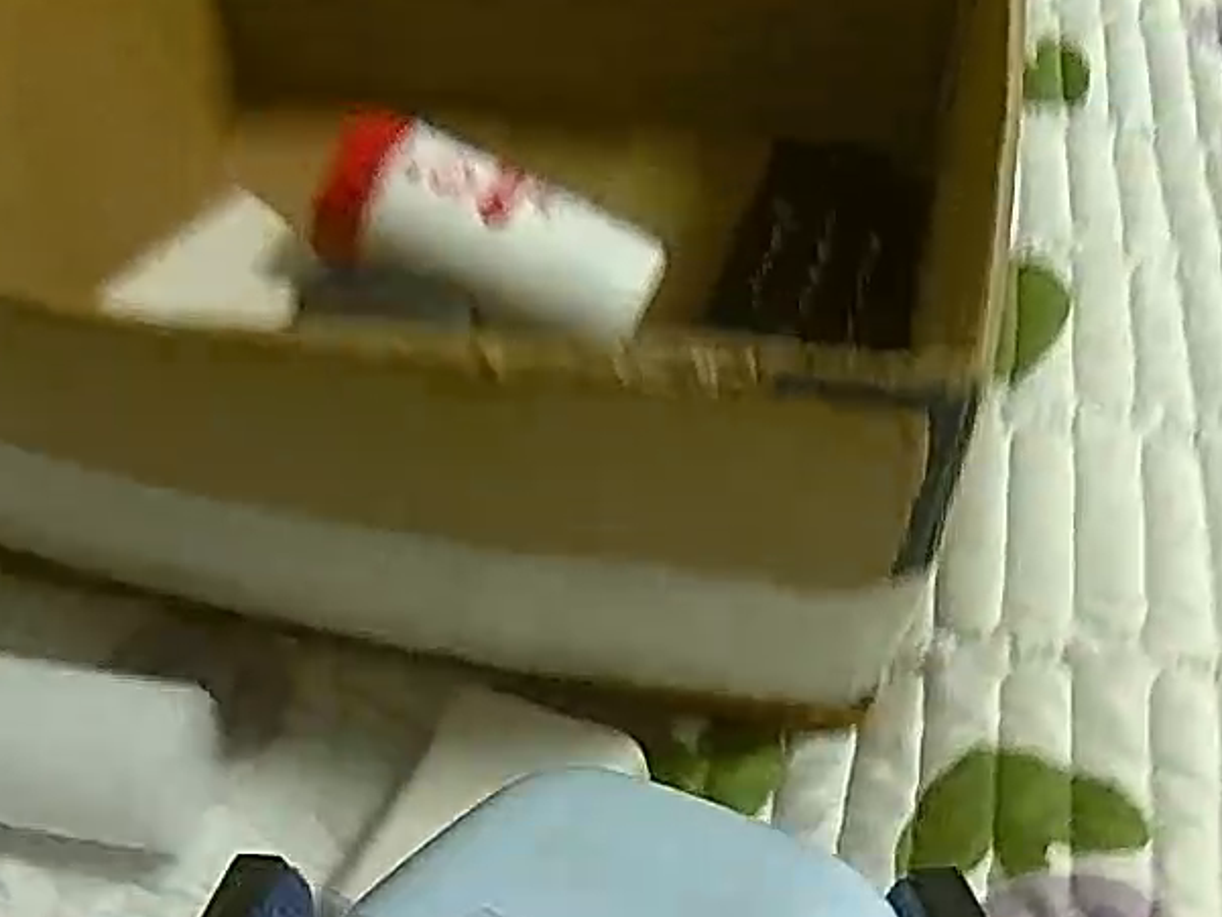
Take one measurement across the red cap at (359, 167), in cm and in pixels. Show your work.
True span: about 3.6 cm
Endpoints: (321, 255), (384, 112)
Span in pixels = sqrt((384 - 321)^2 + (255 - 112)^2) = 156 px
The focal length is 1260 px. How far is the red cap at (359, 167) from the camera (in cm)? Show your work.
Depth = focal length * true span / span in pixels = 1260 * 3.6 / 156 = 29.1 cm
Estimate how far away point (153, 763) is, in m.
0.221
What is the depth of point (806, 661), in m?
0.221
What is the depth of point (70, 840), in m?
0.233
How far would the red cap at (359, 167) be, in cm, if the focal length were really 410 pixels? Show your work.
Depth = focal length * true span / span in pixels = 410 * 3.6 / 156 = 9.5 cm
